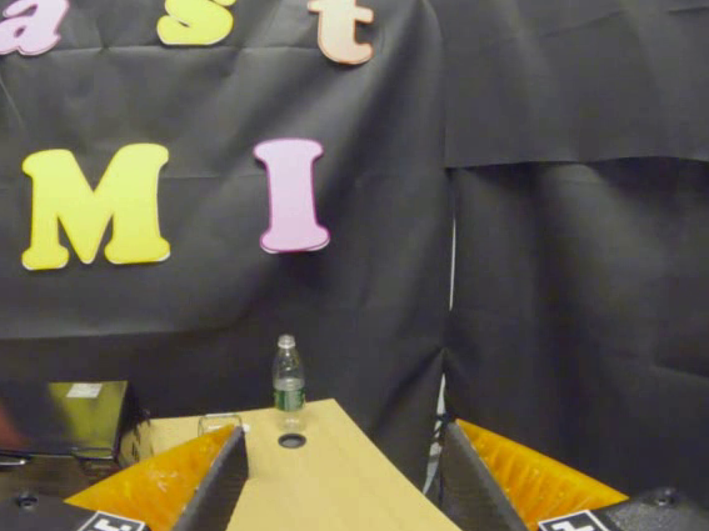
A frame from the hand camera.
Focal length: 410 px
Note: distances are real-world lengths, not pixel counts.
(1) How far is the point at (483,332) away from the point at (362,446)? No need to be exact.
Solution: Best guess: 56 centimeters.
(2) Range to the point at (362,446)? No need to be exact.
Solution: Its depth is about 64 centimeters.
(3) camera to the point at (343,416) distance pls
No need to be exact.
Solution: 75 centimeters.
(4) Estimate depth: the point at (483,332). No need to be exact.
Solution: 106 centimeters, roughly.
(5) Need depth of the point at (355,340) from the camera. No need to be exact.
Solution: I'd estimate 106 centimeters.
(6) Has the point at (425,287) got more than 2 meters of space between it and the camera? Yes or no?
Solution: No.
